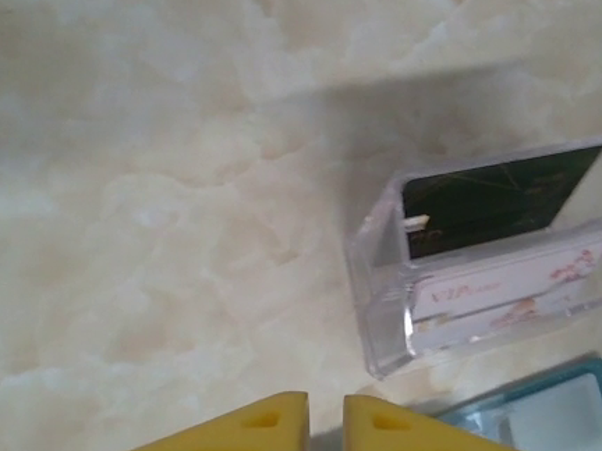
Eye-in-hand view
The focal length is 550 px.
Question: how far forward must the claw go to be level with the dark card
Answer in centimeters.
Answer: Approximately 12.1 cm.

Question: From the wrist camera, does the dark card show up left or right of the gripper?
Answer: Right, no doubt.

